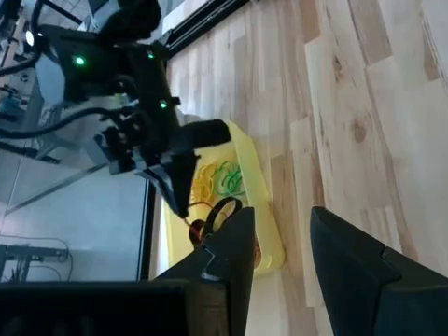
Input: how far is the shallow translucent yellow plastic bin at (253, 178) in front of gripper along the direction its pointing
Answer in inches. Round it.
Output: 14 inches.
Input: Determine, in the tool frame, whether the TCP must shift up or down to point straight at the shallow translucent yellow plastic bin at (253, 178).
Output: Down.
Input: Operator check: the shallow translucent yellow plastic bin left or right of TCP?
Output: Left.
